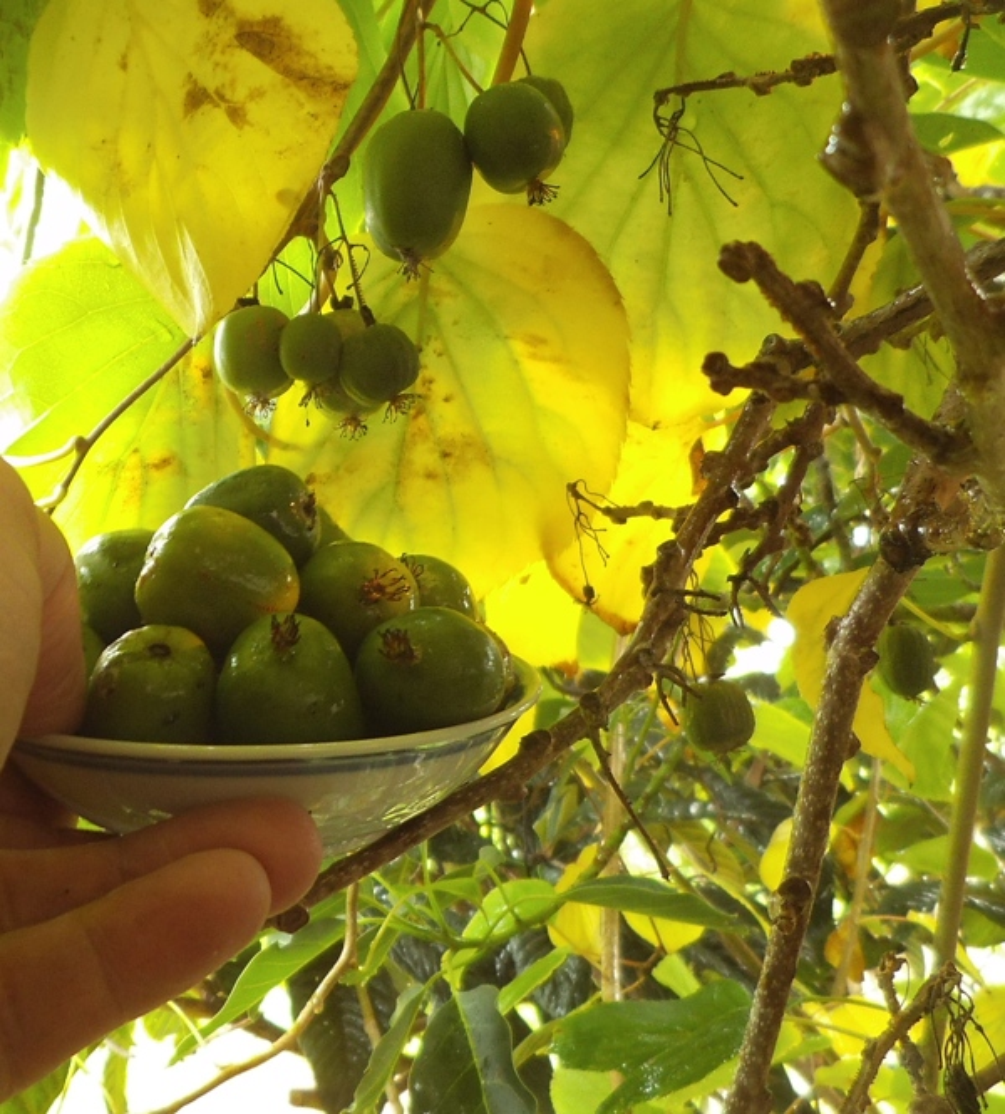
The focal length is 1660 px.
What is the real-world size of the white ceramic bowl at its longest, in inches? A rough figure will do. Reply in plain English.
That's around 3 inches.
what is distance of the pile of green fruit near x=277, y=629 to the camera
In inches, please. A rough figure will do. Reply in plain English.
Depth: 12 inches.
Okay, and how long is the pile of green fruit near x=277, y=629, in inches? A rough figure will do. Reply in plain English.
around 3 inches
